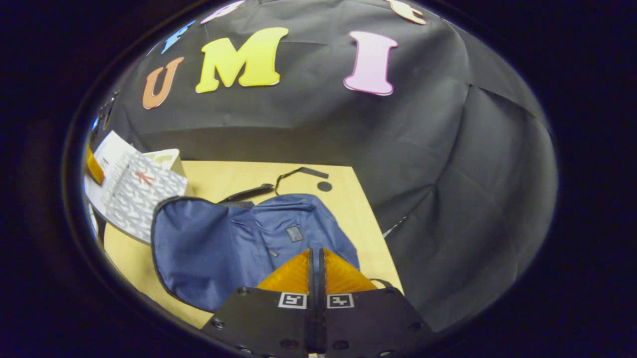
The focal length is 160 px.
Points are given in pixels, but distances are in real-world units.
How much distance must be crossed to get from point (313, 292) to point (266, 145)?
2.105 ft

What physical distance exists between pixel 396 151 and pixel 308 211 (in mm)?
473

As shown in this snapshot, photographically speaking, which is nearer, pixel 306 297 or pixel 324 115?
pixel 306 297

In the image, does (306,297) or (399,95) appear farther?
(399,95)

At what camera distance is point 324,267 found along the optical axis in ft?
0.36

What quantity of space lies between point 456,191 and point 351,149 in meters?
0.52

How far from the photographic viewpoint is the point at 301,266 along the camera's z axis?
0.11m

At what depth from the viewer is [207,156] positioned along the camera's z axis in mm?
639

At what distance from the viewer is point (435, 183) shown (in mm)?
645

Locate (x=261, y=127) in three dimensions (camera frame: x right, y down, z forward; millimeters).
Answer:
(-205, -288, 547)

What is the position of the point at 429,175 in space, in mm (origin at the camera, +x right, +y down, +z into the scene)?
(534, -103, 642)

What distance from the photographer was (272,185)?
0.55m

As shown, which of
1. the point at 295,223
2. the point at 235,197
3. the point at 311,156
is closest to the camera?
the point at 295,223

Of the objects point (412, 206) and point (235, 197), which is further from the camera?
point (412, 206)

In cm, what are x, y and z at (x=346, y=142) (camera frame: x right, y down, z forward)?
(12.0, -23.2, 61.5)

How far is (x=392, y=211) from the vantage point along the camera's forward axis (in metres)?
0.80

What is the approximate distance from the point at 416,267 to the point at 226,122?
1.14m

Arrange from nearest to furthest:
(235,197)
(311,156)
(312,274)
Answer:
(312,274)
(235,197)
(311,156)

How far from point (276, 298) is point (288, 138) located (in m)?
0.62

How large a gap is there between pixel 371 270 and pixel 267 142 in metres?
0.61

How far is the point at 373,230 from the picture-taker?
1.523 ft

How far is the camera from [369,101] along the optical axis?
1.568ft

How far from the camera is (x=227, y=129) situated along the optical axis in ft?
1.76
